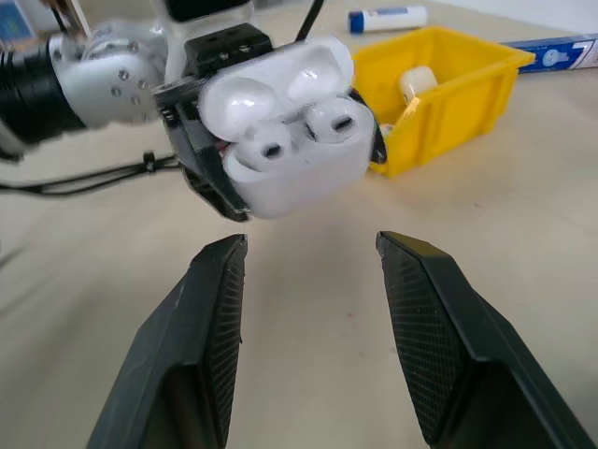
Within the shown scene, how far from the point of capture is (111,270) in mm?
300

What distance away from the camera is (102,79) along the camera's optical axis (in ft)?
0.762

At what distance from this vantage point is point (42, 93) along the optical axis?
0.749 ft

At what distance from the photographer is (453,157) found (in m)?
0.374

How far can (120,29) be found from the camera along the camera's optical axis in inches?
9.29

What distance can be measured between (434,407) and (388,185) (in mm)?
295

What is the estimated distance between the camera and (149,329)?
0.210 feet

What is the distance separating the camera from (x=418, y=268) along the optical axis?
0.074 meters

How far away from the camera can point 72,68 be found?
0.752 feet

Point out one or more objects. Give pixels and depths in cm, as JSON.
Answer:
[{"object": "yellow bin", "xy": [439, 89], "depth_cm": 31.9}]

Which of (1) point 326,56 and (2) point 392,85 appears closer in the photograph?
(1) point 326,56

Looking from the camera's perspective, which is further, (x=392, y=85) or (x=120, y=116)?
(x=392, y=85)

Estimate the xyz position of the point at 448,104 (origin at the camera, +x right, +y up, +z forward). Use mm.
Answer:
(139, 108, 330)

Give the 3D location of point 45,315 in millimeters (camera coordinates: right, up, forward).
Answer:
(-190, -70, 273)

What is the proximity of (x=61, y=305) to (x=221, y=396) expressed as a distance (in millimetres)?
273

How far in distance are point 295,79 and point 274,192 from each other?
0.041 m

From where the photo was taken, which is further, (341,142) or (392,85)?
(392,85)

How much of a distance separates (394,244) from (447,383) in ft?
0.123
